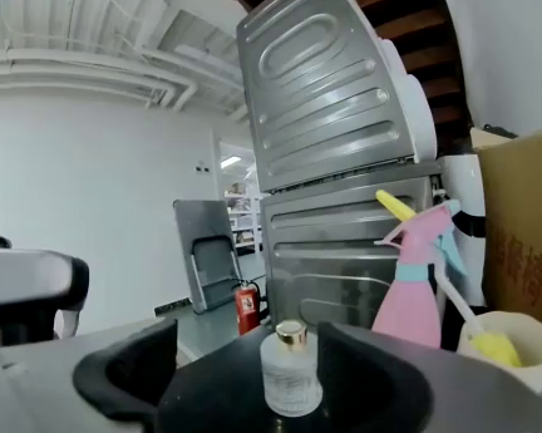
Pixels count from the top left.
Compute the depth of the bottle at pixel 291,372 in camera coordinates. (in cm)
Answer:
The depth is 16.1 cm.
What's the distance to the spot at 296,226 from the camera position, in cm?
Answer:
The depth is 59.6 cm.
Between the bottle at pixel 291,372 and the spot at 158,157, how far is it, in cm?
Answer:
Roughly 214.8 cm.
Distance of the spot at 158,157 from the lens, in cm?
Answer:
175.4 cm or so.
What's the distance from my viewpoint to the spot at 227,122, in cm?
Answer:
The depth is 257.4 cm.
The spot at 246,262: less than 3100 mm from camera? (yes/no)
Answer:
no
